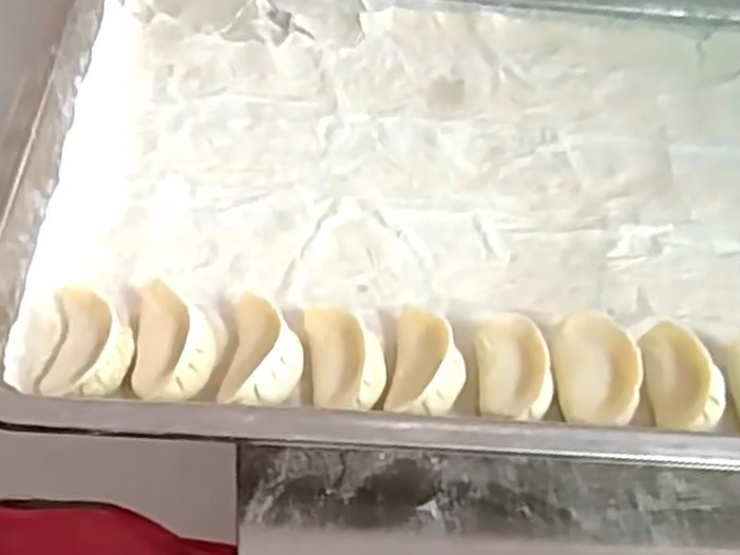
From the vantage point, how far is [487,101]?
454mm

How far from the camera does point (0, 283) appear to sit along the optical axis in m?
0.315

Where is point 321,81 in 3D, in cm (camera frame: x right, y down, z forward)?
(-2.7, -10.7, 44.7)

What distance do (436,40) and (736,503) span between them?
0.293m

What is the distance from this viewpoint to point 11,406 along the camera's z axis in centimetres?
27.8

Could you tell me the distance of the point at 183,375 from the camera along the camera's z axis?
32.4cm

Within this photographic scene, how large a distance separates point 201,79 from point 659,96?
25.5 cm

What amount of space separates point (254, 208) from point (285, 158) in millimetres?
35

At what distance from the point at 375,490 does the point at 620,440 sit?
0.096 metres

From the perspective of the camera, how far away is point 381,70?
0.461 m

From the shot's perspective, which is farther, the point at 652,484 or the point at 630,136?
the point at 630,136

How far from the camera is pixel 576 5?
50.1 cm

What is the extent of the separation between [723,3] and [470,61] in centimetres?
16.7

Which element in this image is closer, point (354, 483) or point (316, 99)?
point (354, 483)

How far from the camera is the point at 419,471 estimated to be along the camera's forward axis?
329 mm

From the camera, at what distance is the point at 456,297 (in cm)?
37.8

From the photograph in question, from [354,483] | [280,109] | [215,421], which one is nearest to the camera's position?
[215,421]

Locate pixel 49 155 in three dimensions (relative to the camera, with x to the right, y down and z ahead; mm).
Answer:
(-145, -55, 362)

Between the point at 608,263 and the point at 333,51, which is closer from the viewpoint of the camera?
the point at 608,263

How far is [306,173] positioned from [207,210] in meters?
0.054

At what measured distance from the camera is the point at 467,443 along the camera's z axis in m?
0.286

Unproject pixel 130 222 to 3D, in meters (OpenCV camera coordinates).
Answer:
(-0.114, -0.026, 0.382)

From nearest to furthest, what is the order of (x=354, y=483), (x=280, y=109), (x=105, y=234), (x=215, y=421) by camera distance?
(x=215, y=421), (x=354, y=483), (x=105, y=234), (x=280, y=109)
